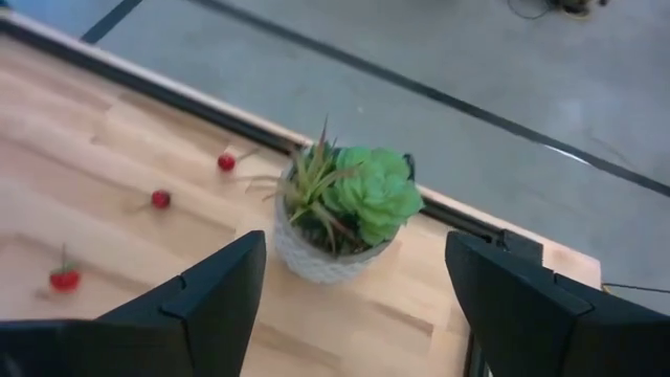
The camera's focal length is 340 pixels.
From the camera's view, does the red cherry at <64, 278> sit to the right or to the left of the red berry at <226, 158>?
Options: left | right
left
With the red berry at <226, 158> as the fixed target, is the red cherry at <64, 278> moved down or up in the image?
Options: up | down
up
Picture the gripper moving 20in forward the way it points: would its fingertips end up past the red cherry at <64, 278>?
Options: No | Yes
Yes
